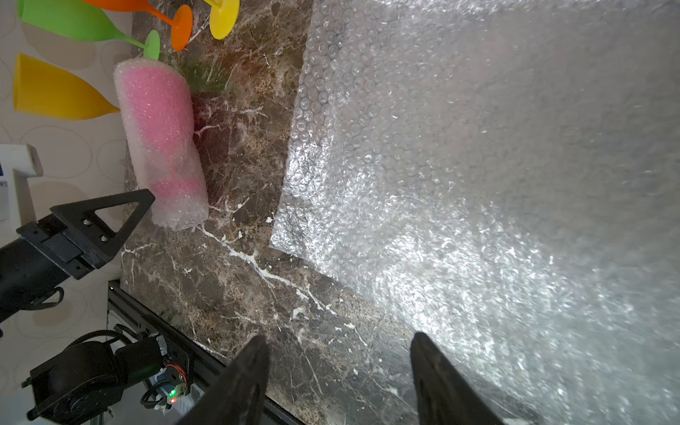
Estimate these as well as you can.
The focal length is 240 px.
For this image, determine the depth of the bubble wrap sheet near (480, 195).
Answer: 6.7 inches
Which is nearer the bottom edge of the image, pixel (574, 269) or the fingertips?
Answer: the fingertips
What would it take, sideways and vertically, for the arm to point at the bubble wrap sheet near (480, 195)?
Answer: right 4.0 inches, up 0.8 inches
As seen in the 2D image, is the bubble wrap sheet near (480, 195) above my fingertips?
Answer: yes
